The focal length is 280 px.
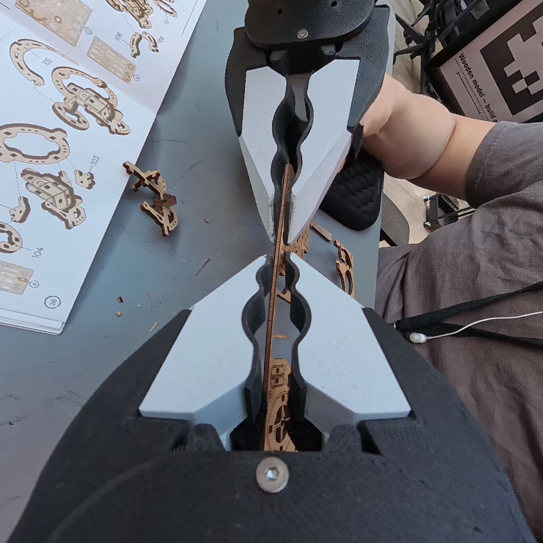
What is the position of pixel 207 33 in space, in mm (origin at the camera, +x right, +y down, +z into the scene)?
(-53, -199, 243)

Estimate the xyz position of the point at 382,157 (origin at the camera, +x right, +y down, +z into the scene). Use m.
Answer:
(0.133, -0.136, 0.333)

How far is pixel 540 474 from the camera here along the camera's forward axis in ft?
0.749

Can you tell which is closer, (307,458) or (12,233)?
(307,458)

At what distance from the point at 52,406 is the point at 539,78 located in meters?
0.858

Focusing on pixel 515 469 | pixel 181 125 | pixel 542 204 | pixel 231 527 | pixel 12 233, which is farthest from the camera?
pixel 542 204

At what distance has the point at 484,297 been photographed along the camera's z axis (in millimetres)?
292

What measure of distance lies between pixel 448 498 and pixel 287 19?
214 millimetres

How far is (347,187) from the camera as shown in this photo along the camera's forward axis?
0.293 meters

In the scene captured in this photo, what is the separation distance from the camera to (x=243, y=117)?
0.524 ft

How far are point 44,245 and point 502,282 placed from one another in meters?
0.394

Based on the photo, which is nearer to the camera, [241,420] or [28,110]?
[241,420]

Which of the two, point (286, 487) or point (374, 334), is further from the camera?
point (374, 334)

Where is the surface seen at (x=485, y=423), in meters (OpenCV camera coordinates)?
(0.215, 0.153, 0.265)

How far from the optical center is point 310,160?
0.471 feet

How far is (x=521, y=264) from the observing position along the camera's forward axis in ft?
0.939

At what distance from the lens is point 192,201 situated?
0.675ft

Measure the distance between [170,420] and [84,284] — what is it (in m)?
0.127

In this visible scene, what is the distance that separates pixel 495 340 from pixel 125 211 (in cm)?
35.9

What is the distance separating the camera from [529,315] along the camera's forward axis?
0.268 meters

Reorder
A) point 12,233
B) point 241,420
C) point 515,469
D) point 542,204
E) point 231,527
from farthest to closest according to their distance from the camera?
point 542,204
point 515,469
point 12,233
point 241,420
point 231,527

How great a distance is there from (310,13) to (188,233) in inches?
5.77

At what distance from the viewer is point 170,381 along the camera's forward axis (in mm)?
71
